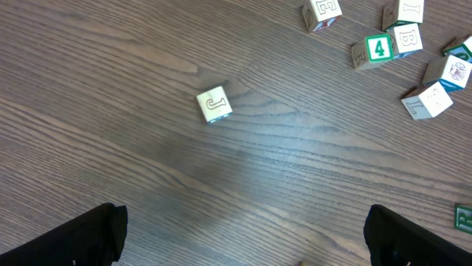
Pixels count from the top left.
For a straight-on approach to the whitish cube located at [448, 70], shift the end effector 10 inches to the right and 1 inch up.
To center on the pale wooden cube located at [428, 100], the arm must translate right.
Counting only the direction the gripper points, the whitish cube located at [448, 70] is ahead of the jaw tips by 8 inches.
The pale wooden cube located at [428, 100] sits 11 inches from the camera.
